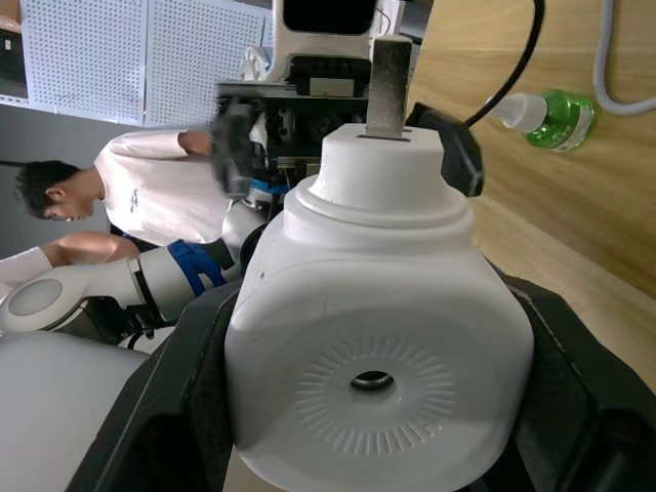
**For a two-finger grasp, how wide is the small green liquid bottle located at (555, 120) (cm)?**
4.2cm.

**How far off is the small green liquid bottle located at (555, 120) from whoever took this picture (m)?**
0.304m.

